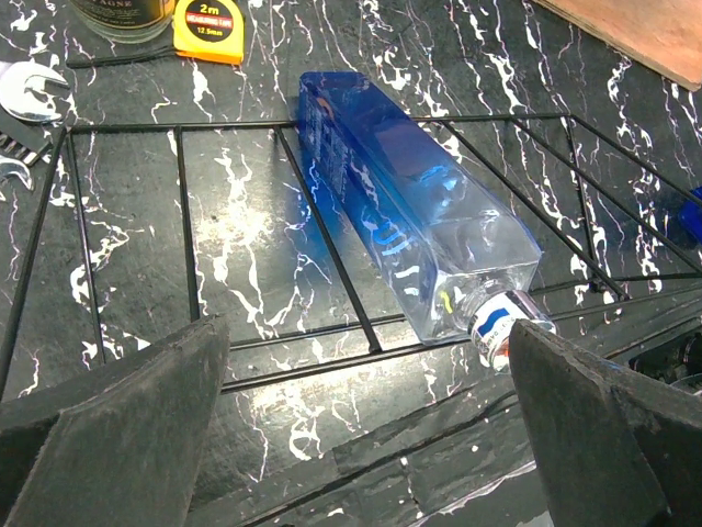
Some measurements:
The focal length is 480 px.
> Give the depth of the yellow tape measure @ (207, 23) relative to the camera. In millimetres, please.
It's roughly 408 millimetres from the lens.
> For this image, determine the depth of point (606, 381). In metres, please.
0.088 metres from the camera.
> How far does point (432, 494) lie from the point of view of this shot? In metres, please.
0.455 metres, roughly.
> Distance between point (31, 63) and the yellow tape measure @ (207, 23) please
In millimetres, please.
About 141 millimetres apart.
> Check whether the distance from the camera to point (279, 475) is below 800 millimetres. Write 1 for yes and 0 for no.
1
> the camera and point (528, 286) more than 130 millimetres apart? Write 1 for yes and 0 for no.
1
